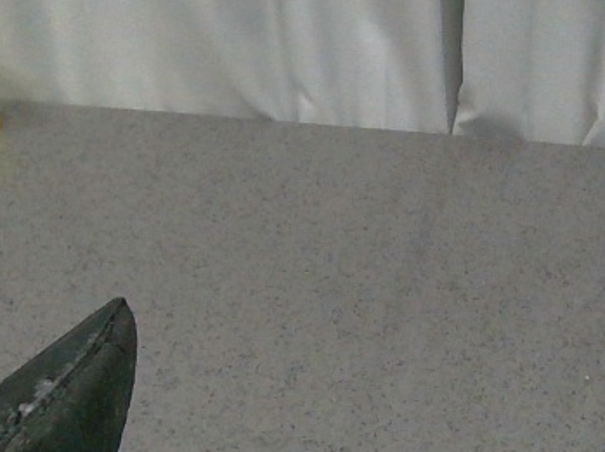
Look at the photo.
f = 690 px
From the viewpoint of this shot, is point (x=539, y=73) under 1000 mm away?
1) Yes
2) No
1) Yes
Is distance camera to point (x=432, y=272) smaller than 270 mm?
1) No
2) Yes
1) No
the depth at point (x=56, y=153)?
1) 670 mm
2) 348 mm
1) 670 mm
From where this photo was taken, how far away is point (x=574, y=30)?
1) 625 mm
2) 305 mm
1) 625 mm
Distance from camera: which is greater, point (x=129, y=37) or point (x=500, y=241)?
1) point (x=129, y=37)
2) point (x=500, y=241)
1) point (x=129, y=37)
